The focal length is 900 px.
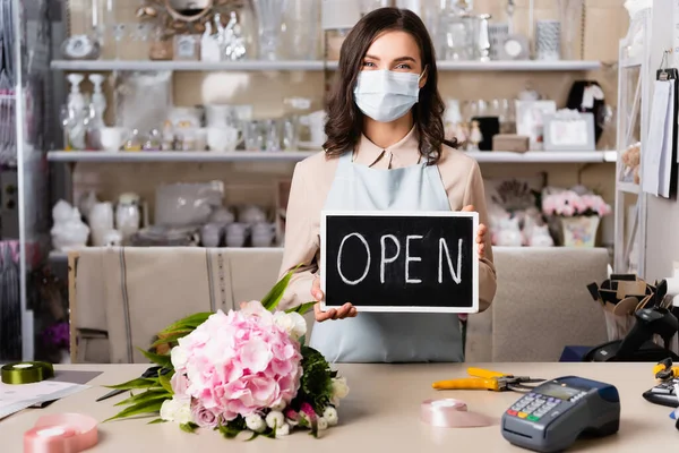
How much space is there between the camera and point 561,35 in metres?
4.39

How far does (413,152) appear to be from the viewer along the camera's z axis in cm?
205

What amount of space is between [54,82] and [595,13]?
107 inches

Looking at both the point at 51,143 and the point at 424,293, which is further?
the point at 51,143

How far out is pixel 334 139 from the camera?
2.06 m

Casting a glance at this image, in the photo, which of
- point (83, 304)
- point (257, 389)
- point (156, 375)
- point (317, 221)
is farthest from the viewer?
point (83, 304)

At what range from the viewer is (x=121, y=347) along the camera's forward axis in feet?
9.20

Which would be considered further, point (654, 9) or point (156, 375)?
point (654, 9)

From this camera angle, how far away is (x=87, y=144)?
14.1ft

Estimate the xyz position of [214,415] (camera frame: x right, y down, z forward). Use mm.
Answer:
(-198, 299, 1425)

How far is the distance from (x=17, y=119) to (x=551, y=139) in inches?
97.6

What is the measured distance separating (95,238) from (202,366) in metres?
3.15

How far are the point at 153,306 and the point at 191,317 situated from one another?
1.29 meters

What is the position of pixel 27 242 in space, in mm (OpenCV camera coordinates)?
(-1465, 77, 4219)

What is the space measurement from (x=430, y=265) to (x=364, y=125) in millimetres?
526

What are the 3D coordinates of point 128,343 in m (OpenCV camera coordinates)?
(-0.66, 0.37, 2.80)

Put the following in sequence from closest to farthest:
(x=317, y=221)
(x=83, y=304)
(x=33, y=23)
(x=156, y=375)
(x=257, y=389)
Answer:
(x=257, y=389), (x=156, y=375), (x=317, y=221), (x=83, y=304), (x=33, y=23)

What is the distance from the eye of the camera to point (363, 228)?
1.70 metres

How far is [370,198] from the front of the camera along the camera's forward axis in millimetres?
2012

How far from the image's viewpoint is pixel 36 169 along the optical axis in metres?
4.32

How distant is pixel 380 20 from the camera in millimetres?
1976

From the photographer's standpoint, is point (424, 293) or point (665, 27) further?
point (665, 27)

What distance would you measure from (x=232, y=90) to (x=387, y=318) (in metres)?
2.75
